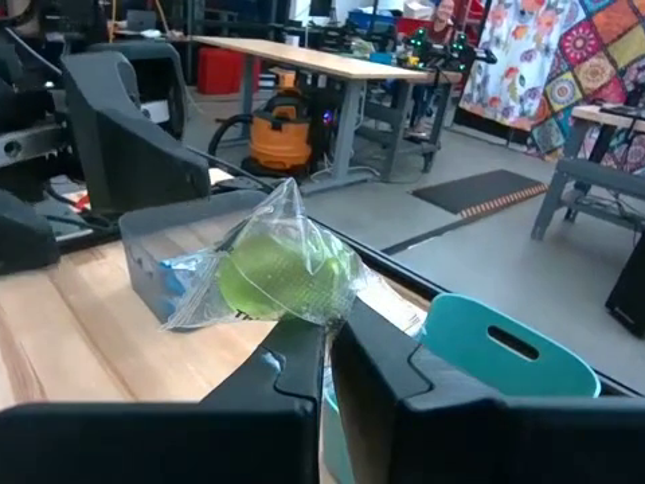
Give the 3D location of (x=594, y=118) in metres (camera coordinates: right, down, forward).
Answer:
(1.478, -0.670, 2.468)

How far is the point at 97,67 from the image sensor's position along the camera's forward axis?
155 millimetres

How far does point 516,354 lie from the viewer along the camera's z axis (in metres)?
0.401

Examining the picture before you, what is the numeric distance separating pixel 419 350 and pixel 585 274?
2.871m

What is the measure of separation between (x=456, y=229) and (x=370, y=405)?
2913mm

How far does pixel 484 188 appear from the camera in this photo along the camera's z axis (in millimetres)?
3636

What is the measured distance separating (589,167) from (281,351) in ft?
9.823

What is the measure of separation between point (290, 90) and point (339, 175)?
2.553 feet

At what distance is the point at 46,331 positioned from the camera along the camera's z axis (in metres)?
0.408

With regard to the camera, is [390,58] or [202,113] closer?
[390,58]

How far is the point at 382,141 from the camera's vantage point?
354.4 cm

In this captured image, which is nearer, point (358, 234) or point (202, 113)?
point (358, 234)

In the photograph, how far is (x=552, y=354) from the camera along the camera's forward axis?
38.0cm

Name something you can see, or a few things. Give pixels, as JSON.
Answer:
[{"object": "clear wrapper", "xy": [273, 274]}]

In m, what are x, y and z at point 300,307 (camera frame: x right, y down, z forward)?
(-0.005, 0.014, 0.094)

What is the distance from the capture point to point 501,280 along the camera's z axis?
2.357m

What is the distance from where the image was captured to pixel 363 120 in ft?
12.002

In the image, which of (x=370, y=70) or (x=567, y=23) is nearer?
(x=370, y=70)
